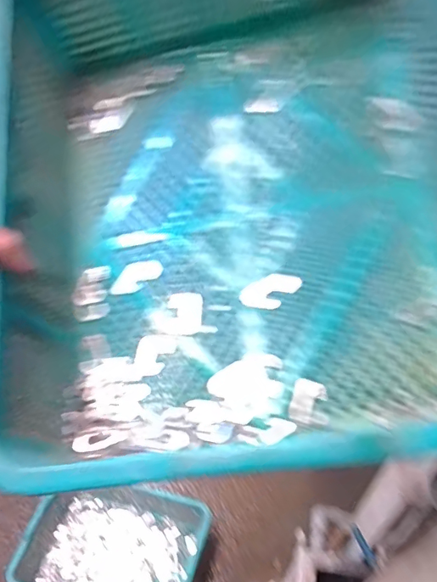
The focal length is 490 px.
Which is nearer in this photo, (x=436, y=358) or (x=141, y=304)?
(x=436, y=358)

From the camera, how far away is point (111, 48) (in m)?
0.56

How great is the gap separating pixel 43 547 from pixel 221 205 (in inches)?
50.17

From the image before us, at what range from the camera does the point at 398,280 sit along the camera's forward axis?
422 mm

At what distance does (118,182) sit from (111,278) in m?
0.11

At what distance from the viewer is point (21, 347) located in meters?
0.36

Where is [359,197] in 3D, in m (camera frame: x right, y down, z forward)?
(0.121, -0.074, 0.464)

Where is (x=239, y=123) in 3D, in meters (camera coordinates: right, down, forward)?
(0.018, -0.151, 0.514)

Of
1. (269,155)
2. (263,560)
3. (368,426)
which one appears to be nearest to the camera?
(368,426)

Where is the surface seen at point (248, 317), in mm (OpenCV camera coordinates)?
(24, 28, 429)

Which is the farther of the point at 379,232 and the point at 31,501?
the point at 31,501

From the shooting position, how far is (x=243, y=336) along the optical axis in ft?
1.39

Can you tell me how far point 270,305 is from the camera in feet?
1.40

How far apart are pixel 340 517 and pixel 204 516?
39.9 centimetres

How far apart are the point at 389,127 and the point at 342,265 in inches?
5.46

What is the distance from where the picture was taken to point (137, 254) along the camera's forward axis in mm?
476

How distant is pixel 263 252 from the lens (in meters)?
0.46

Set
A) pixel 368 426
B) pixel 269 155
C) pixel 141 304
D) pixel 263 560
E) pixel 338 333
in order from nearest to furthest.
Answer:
pixel 368 426, pixel 338 333, pixel 141 304, pixel 269 155, pixel 263 560

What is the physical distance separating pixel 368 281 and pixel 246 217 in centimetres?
12.7

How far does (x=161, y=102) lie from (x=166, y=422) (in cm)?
33.2

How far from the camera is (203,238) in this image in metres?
0.47

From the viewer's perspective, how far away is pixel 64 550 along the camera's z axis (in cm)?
129.4

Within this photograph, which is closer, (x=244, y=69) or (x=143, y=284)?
(x=143, y=284)
